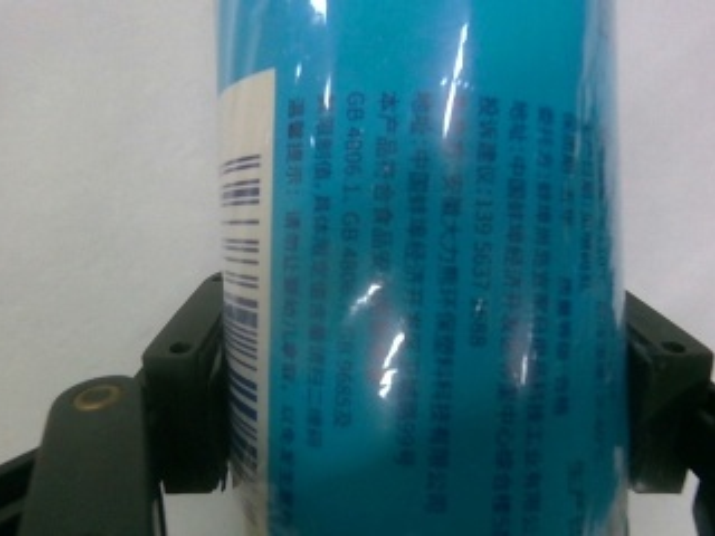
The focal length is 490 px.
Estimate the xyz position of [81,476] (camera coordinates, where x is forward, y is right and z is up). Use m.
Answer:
(0.052, -0.030, -0.023)

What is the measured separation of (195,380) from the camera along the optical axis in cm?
6.8

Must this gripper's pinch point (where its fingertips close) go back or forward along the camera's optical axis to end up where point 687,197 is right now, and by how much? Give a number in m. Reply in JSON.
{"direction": "forward", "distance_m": 0.026}

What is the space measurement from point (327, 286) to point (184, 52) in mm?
100

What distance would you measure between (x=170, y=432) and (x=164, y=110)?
83mm

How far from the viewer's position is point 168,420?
7.1cm

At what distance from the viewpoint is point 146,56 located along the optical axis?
0.393ft

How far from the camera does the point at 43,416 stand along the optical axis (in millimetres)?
123

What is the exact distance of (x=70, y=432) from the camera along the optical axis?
0.06 metres

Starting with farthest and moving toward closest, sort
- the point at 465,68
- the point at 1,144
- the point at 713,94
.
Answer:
the point at 713,94 → the point at 1,144 → the point at 465,68

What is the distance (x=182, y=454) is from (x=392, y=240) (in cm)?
5.0

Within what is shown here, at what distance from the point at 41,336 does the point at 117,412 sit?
74mm

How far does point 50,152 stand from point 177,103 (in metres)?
0.03

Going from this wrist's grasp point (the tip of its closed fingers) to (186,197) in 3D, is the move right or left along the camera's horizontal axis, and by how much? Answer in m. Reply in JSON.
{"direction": "left", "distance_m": 0.053}

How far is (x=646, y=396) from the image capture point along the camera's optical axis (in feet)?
0.21

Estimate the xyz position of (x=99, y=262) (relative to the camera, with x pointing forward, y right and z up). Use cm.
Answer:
(12.2, -6.5, 0.1)

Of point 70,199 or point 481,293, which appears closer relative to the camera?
point 481,293

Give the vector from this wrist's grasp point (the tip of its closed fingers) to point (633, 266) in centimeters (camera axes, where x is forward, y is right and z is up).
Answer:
(2.6, 7.0, 0.8)

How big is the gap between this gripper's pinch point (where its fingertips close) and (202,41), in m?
0.08

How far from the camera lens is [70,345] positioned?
0.401ft

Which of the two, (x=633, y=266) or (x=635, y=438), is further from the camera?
(x=633, y=266)

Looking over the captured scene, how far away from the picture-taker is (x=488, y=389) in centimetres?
4.9

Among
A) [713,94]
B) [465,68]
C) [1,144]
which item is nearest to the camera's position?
[465,68]

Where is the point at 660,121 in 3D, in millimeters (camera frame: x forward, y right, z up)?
(137, 86, 42)

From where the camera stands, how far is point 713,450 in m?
0.06
